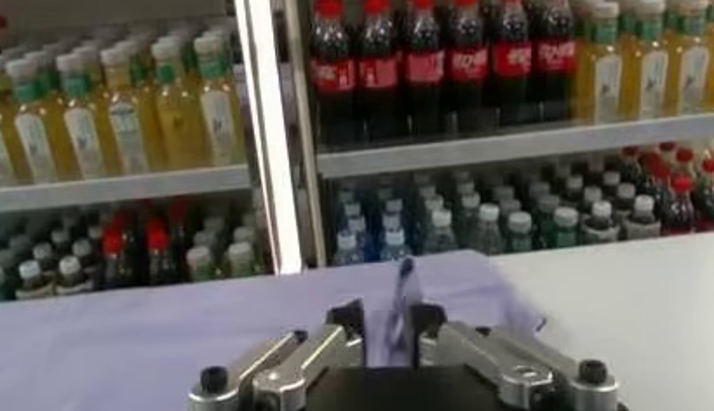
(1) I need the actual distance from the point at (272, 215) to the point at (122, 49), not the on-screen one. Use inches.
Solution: 14.3
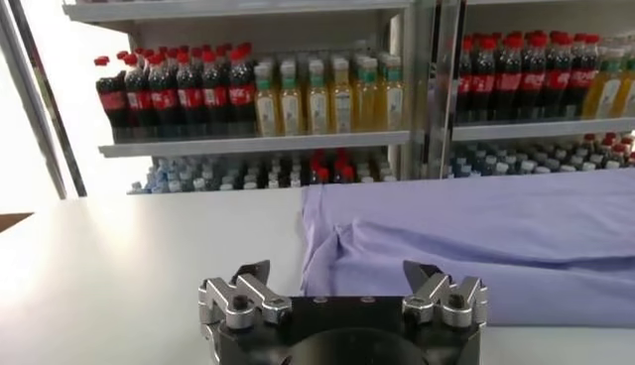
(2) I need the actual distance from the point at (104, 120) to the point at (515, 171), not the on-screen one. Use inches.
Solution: 49.4
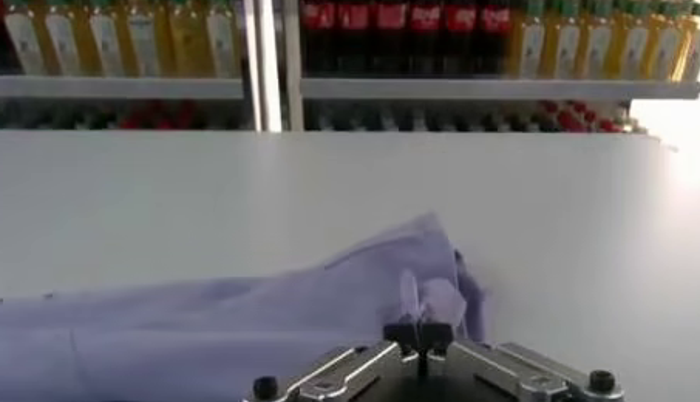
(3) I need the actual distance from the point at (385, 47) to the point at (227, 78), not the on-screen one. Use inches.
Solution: 12.6
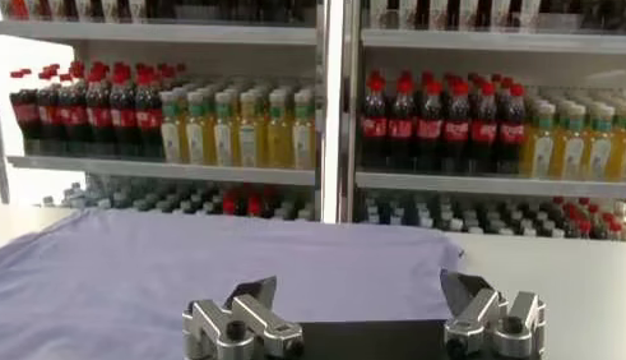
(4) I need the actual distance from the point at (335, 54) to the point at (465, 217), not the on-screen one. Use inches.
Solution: 24.3
